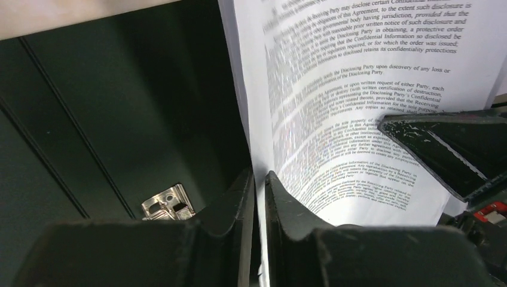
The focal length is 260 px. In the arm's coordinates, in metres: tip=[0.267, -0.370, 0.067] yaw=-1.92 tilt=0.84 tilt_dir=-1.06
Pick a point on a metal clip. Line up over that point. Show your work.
Metal clip: at (168, 206)
Going straight down, the gripper lands at: (257, 177)
Error right in the picture ≈ -0.038 m
Error up in the picture ≈ -0.029 m
Picture right, in the arm's axes = (cos(yaw), sin(yaw)) = (cos(-1.92), sin(-1.92)) = (-0.342, -0.940)
Picture up, in the arm's axes = (-sin(yaw), cos(yaw)) = (0.940, -0.342)
Move = error right × picture right + error up × picture up = -0.038 × (-0.342, -0.940) + (-0.029) × (0.940, -0.342) = (-0.014, 0.046) m
New position = tip + move = (0.267, -0.370) + (-0.014, 0.046) = (0.253, -0.324) m
Length of the move = √((-0.014)² + 0.046²) = 0.048 m
Lined up before moving (within 0.02 m)? 0.048 ≥ 0.02, so no
